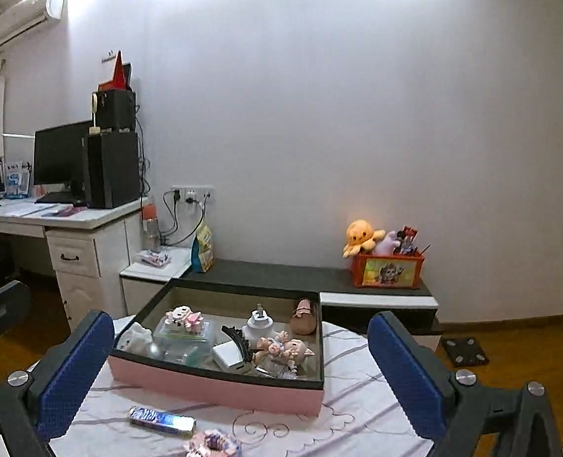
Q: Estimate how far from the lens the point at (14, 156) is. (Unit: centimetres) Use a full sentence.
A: The point at (14, 156) is at a depth of 155.5 cm.
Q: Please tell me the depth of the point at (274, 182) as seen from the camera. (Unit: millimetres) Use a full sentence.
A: The estimated depth of the point at (274, 182) from the camera is 1446 mm.
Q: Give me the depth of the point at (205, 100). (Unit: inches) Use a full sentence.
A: Relative to the camera, the point at (205, 100) sits at a depth of 54.1 in.
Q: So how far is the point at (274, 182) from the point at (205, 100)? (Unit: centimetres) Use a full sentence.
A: distance from the point at (274, 182) to the point at (205, 100) is roughly 53.1 cm
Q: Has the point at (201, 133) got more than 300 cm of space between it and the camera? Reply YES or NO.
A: NO.
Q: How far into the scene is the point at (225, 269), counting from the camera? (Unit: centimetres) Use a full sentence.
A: Measured from the camera, the point at (225, 269) is 145.9 cm away.
